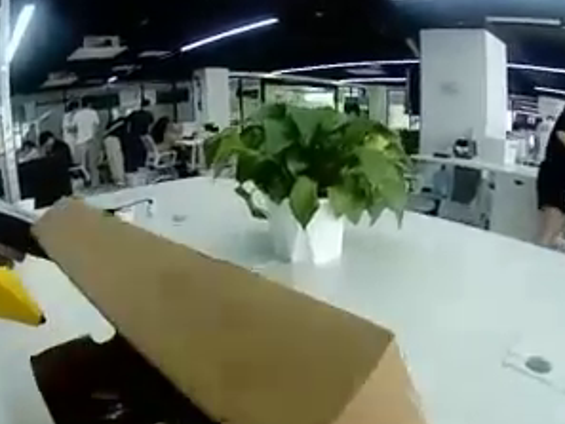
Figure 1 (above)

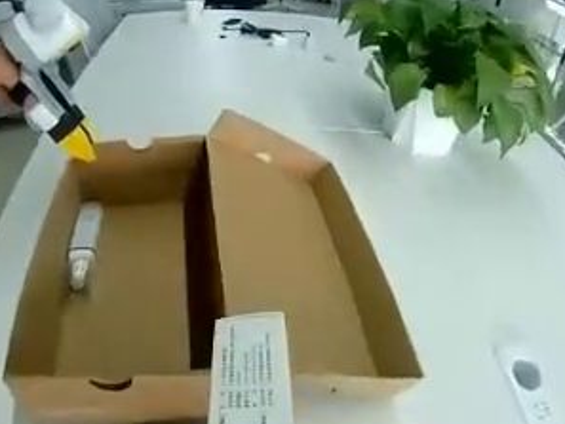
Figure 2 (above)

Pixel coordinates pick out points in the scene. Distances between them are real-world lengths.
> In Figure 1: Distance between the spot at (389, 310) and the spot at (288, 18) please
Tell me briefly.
It comes to 17.8 feet.
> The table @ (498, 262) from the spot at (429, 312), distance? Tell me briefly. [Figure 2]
It comes to 0.5 feet.
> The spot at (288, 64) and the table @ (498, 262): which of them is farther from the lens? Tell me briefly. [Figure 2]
The spot at (288, 64) is more distant.
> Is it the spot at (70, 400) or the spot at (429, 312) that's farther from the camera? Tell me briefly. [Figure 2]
That would be the spot at (429, 312).
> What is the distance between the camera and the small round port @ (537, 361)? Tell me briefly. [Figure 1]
It's 1.4 feet away.
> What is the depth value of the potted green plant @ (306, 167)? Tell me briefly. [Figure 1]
Around 2.2 feet.
